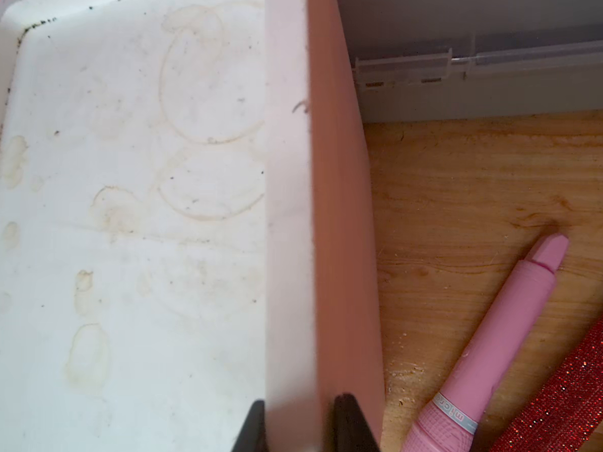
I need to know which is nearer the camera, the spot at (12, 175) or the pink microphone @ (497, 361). spot at (12, 175)
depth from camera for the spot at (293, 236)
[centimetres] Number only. 8.8
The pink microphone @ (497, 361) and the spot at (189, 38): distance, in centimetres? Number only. 30.9
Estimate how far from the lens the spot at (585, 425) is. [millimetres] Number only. 257
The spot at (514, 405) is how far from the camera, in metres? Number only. 0.299
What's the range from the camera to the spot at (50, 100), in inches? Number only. 6.7
